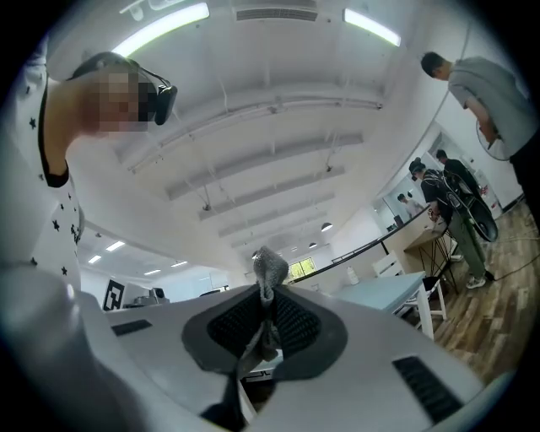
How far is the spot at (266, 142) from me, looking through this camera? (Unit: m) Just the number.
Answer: 2.49
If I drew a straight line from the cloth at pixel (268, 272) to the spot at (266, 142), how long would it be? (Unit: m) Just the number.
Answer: 2.95
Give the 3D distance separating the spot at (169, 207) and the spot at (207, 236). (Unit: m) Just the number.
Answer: 1.76
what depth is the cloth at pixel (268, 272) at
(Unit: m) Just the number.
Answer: 0.10
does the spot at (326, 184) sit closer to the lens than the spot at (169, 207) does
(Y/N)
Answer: N
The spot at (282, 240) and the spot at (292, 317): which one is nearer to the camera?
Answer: spot at (292, 317)
